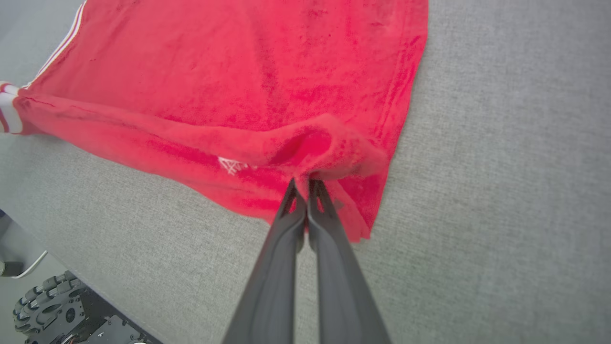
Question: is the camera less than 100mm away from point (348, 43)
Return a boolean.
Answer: false

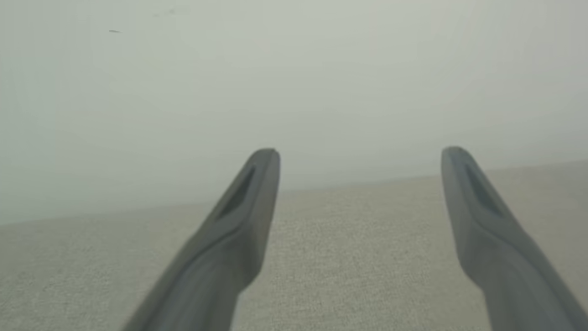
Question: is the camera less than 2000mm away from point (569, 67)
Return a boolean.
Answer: true

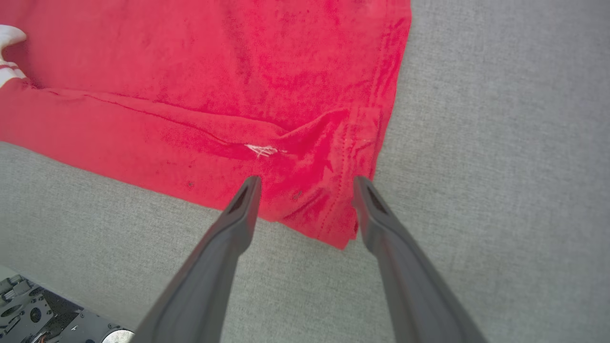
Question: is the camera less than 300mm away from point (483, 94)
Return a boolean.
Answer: true

